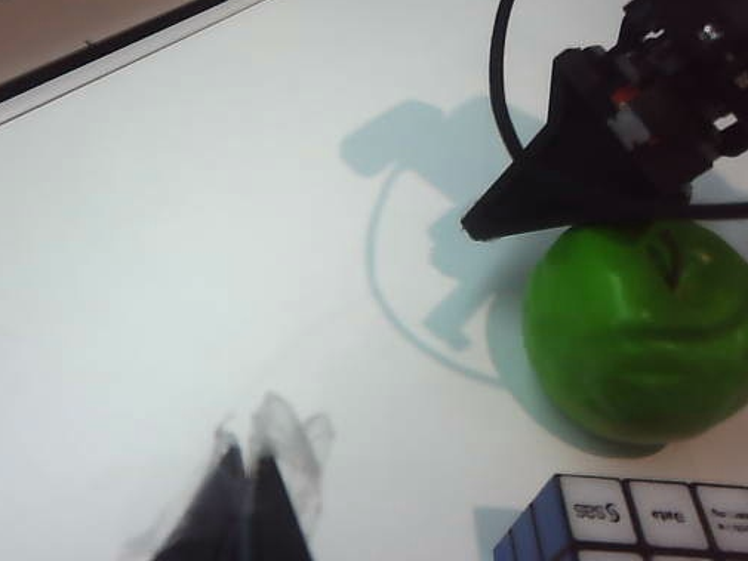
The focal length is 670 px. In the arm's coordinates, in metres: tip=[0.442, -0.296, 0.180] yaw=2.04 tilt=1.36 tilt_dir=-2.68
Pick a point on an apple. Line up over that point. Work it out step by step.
Apple: at (648, 330)
Spot straight below the gripper: below the picture
Error right in the picture ≈ 0.115 m
Error up in the picture ≈ 0.086 m
Picture right, in the arm's axes = (cos(yaw), sin(yaw)) = (cos(2.04), sin(2.04)) = (-0.452, 0.892)
Picture up, in the arm's axes = (-sin(yaw), cos(yaw)) = (-0.892, -0.452)
Move = error right * picture right + error up * picture up = 0.115 * (-0.452, 0.892) + 0.086 * (-0.892, -0.452) = (-0.129, 0.064) m
Target = tip + move = (0.442, -0.296) + (-0.129, 0.064) = (0.313, -0.232) m
Length of the move = sqrt((-0.129)^2 + 0.064^2) = 0.144 m
Lined up before moving (within 0.02 m)? 0.144 >= 0.02, so no
